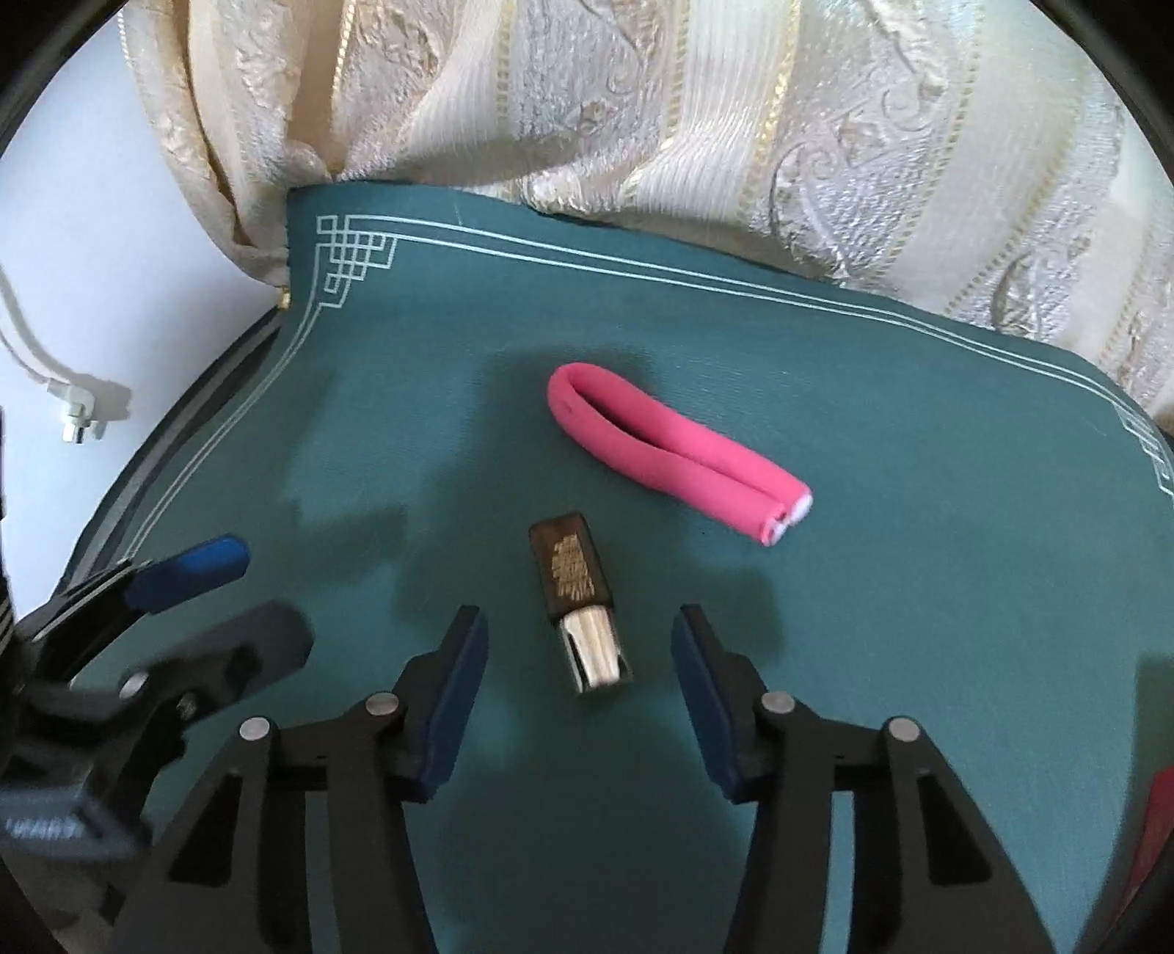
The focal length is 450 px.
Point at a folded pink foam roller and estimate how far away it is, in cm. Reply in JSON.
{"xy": [676, 448], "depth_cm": 16.3}
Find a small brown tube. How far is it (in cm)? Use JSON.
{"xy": [569, 577], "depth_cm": 13.4}
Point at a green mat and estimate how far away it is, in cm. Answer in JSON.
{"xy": [881, 661], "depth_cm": 11.5}
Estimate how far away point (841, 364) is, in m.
0.201
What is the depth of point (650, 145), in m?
0.215
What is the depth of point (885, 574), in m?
0.132
